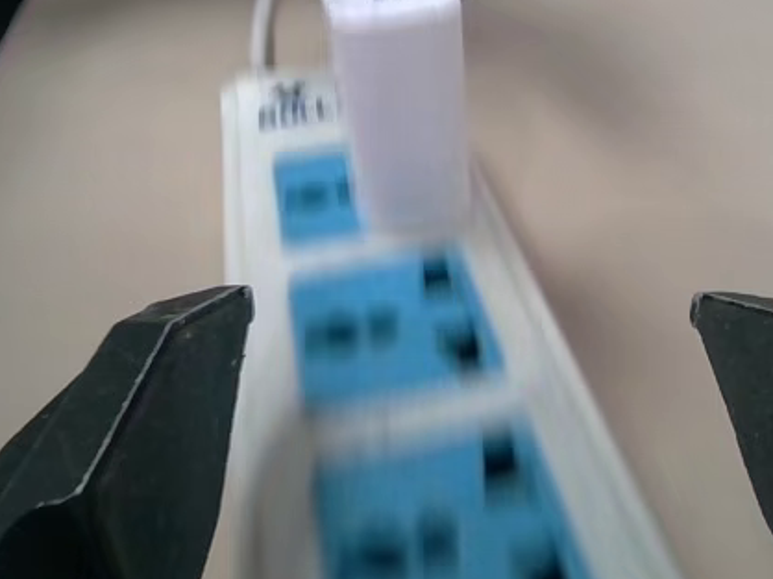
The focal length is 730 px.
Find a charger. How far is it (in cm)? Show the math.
Pixel: (391, 95)
Opposite edges: (338, 97), (465, 76)
Apparent span = sqrt((465 - 338)^2 + (97 - 76)^2) = 129 px
Actual span ≈ 2.4 cm
Depth = focal length * actual span / apparent span = 730 * 2.4 / 129 = 13.6 cm
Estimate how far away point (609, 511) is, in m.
0.111
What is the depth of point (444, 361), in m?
0.129
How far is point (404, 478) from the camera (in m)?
0.112
